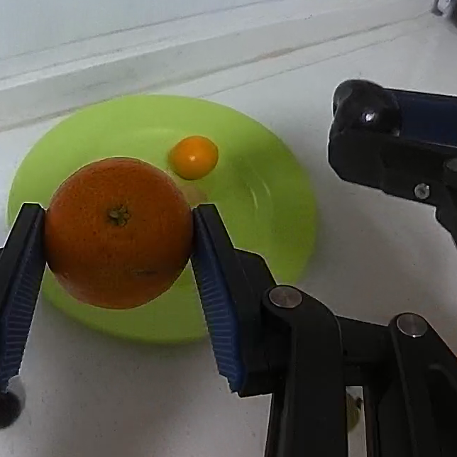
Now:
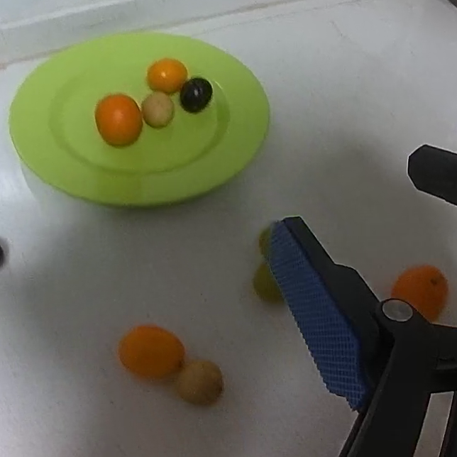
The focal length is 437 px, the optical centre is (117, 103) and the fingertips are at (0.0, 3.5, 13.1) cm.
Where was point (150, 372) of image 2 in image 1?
out of view
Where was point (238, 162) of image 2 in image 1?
[292, 266]
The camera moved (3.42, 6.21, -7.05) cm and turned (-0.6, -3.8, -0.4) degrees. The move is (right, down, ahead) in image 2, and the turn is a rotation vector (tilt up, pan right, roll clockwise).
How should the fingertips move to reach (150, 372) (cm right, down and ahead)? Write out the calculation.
Match in image 1: out of view, so can't triangulate
Depth ≈ 19.8 cm
Right of the camera ≈ 1.7 cm
Down from the camera ≈ 14.1 cm
Offset = (right, down, depth) - fingertips = (1.7, 14.1, 19.8) - (0.0, 3.5, 13.1) = (1.7, 10.6, 6.7) cm
Between the fingers? no
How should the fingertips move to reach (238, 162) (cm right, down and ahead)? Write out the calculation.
Match in image 1: (292, 266)
Lens distortion: too large to triangulate
Depth ≈ 31.2 cm
Right of the camera ≈ 8.9 cm
Down from the camera ≈ 4.4 cm
Offset = (right, down, depth) - fingertips = (8.9, 4.4, 31.2) - (0.0, 3.5, 13.1) = (8.9, 0.9, 18.1) cm
Between the fingers? no
